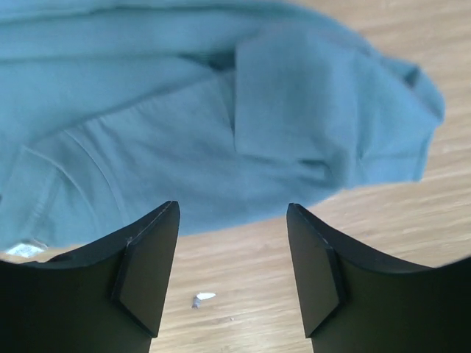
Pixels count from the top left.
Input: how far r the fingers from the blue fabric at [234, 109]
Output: 8.8 cm
